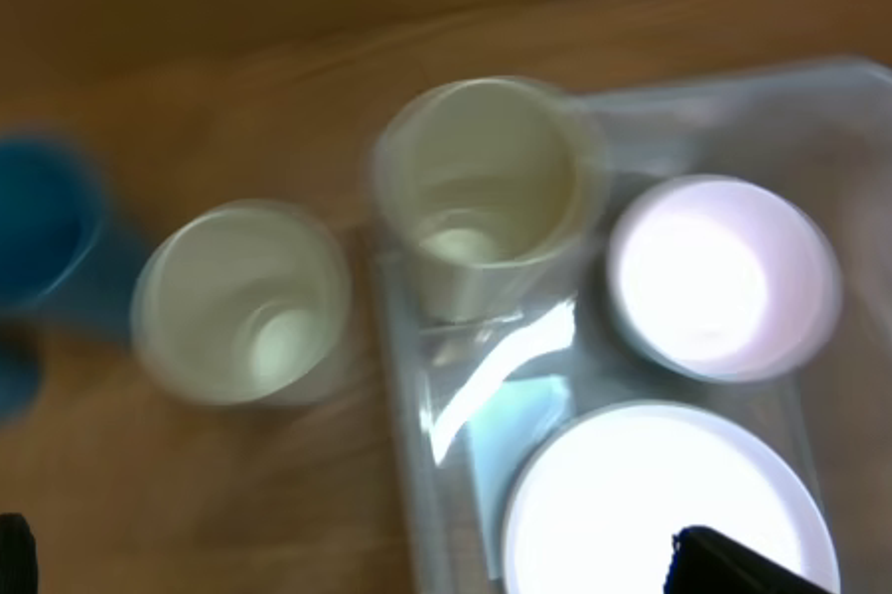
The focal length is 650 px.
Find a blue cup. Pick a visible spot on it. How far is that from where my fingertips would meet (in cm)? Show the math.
Where the fingertips would meet: pixel (351, 548), depth ≈ 9.5 cm
Blue cup: pixel (34, 255), depth ≈ 39.9 cm
Forward = object depth − fingertip depth = 39.9 − 9.5 = 30.4 cm
Right of the fingertips ≈ -20.0 cm
Down from the fingertips ≈ -7.4 cm
Straight-line distance = √(forward² + right² + down²) = √(30.4² + (-20.0)² + (-7.4)²) = 37.1 cm
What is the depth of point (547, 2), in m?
0.50
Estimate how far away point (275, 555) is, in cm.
43.2
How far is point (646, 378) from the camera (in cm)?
43.2
